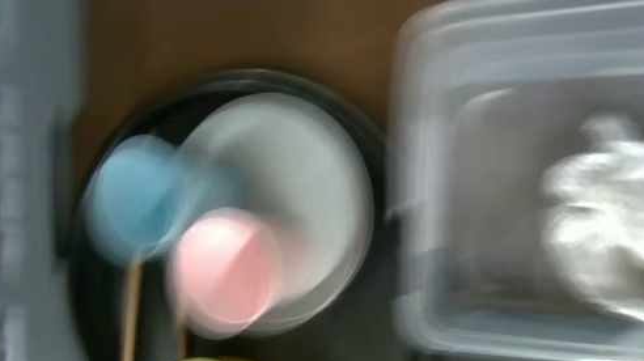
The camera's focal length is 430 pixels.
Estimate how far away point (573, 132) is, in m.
0.30
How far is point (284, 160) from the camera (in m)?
0.36
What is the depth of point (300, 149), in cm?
35.7
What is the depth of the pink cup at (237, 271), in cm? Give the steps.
Real size ~ 7.7 cm
Endpoints: (202, 218), (264, 313)
Apparent size = sqrt((264 - 202)**2 + (313 - 218)**2) = 113 px
Depth = focal length * real size / apparent size = 430 * 7.7 / 113 = 29.3 cm
